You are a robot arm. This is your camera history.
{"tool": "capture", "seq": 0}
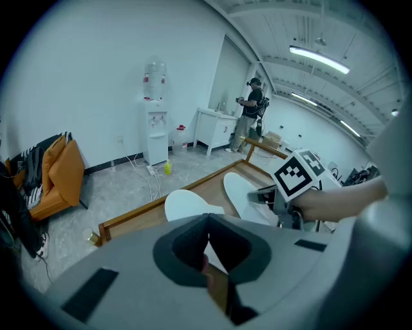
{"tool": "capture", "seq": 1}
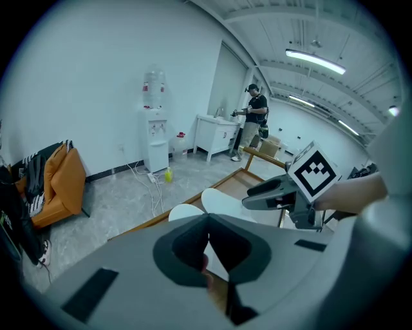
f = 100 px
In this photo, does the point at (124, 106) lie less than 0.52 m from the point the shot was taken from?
no

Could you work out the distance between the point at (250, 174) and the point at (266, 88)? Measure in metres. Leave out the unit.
5.09

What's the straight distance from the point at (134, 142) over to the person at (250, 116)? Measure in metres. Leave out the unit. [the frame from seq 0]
2.12

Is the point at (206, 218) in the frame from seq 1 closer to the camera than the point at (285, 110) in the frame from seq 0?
yes

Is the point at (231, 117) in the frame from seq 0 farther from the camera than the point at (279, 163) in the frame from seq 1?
yes

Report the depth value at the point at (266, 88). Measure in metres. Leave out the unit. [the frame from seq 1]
3.22

